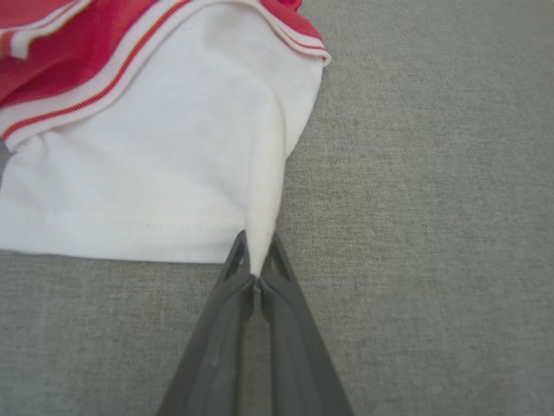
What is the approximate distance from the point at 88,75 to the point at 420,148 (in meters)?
0.14

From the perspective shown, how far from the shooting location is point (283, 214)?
0.350 ft

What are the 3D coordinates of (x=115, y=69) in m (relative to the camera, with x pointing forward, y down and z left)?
(0.106, -0.054, 0.063)

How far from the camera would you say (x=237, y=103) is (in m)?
0.10

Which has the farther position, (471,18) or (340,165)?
(471,18)

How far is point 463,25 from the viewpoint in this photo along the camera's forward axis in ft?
0.62

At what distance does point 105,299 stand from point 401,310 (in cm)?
9.7

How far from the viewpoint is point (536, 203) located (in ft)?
0.40

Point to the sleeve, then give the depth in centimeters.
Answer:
(156,173), 10.4 centimeters

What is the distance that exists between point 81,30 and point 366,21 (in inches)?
6.21

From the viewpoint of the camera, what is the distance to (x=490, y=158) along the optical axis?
0.13m

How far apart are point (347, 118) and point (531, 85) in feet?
0.40

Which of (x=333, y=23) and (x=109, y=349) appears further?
(x=333, y=23)

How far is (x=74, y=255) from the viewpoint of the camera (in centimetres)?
9.2

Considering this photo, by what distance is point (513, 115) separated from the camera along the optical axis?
0.15 metres

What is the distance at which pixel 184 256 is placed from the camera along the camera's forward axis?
0.314 feet

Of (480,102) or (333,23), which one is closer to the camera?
(480,102)

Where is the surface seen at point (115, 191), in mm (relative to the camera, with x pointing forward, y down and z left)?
(99, -6, 58)
